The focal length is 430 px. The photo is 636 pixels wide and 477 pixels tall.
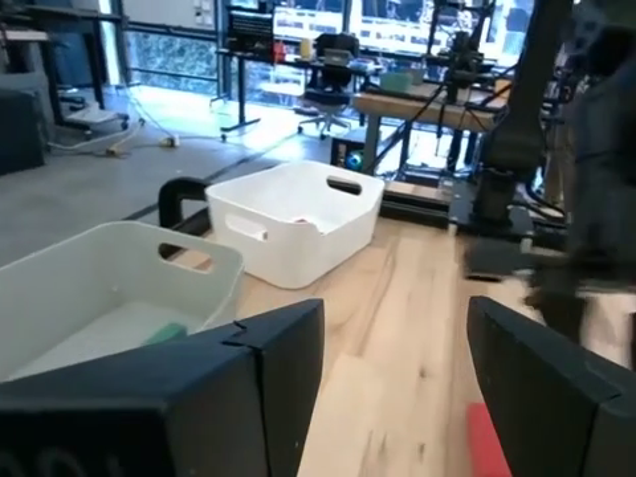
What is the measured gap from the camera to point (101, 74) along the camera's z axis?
393.0cm

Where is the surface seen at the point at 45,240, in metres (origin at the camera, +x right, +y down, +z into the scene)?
(-1.296, 0.010, 2.167)

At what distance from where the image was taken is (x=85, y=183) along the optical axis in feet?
9.321

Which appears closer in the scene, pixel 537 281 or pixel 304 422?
pixel 304 422

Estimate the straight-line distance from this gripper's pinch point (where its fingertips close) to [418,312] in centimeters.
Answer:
34.4

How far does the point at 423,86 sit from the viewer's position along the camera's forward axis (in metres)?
2.061

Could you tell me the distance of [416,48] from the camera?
380.5 cm

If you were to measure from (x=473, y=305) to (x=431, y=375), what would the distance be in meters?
0.279

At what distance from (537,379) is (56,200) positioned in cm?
295.1

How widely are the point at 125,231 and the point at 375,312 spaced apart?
0.244 meters

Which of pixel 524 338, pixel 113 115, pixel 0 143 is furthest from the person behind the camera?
pixel 113 115

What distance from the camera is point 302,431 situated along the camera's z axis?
8.4 centimetres

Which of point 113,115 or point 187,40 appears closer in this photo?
point 113,115

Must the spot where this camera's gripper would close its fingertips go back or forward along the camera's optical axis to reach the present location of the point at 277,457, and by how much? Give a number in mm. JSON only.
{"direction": "back", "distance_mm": 39}

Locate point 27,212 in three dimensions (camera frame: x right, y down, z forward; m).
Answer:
(-1.541, -0.137, 2.419)

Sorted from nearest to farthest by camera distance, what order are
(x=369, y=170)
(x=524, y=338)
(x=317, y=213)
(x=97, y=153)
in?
(x=524, y=338), (x=317, y=213), (x=369, y=170), (x=97, y=153)

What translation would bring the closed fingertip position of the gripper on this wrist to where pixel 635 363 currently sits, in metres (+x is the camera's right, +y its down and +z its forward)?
(0.169, 0.055, 0.130)

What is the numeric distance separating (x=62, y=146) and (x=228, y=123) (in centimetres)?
143.1

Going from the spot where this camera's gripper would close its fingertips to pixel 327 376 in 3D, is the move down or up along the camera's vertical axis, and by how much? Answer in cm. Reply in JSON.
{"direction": "down", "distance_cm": 9.2}

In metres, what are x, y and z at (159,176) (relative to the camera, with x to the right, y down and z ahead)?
(-1.072, -0.420, 3.041)

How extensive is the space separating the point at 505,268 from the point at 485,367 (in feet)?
0.532

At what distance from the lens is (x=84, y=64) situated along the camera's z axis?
154.27 inches

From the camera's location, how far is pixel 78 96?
390.6 centimetres

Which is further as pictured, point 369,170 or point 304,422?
point 369,170

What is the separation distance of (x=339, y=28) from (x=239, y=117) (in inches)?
50.17

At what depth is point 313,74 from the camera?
363.4 centimetres

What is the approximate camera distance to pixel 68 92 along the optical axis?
3838 millimetres
